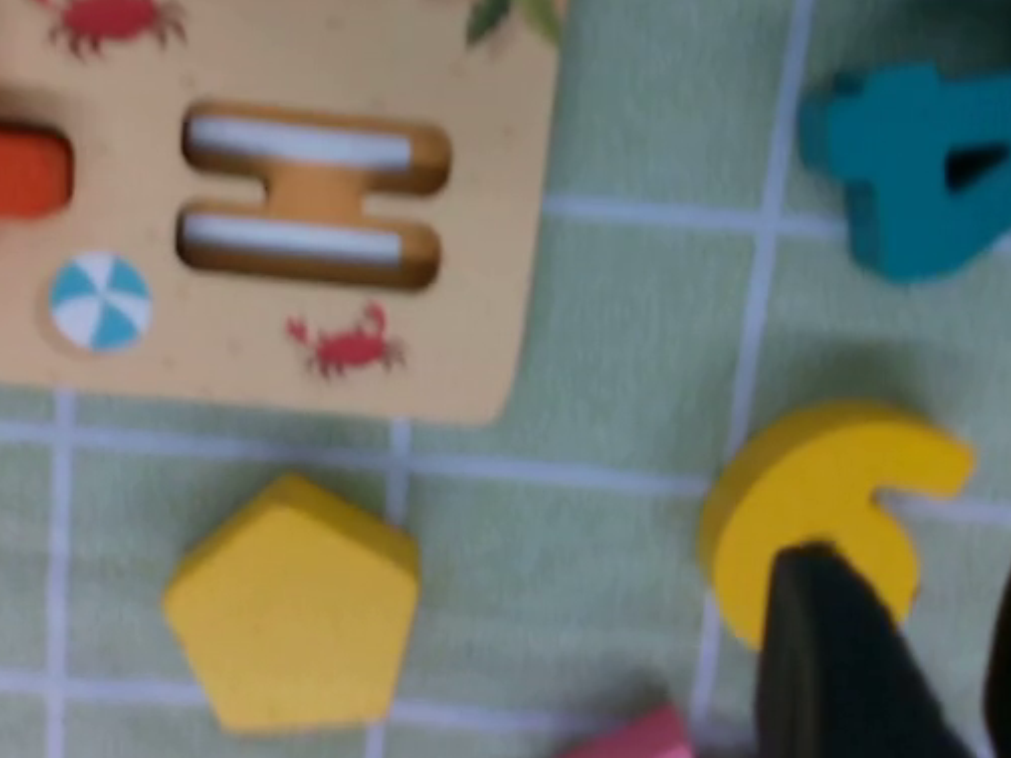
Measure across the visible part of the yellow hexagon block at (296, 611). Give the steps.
True span ≈ 3.3 cm
Edge pixels: (174, 578), (407, 641)
Span in the image = √((407 − 174)² + (641 − 578)²) = 241 px
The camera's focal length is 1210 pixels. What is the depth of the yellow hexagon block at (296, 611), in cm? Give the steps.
Depth = focal length × true span ÷ span in the image = 1210 × 3.3 ÷ 241 = 16.6 cm
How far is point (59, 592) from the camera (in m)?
0.175
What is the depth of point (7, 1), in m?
0.151
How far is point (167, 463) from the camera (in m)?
0.170
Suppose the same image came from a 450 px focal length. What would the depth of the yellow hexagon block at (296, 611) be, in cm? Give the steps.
Depth = focal length × true span ÷ span in the image = 450 × 3.3 ÷ 241 = 6.2 cm
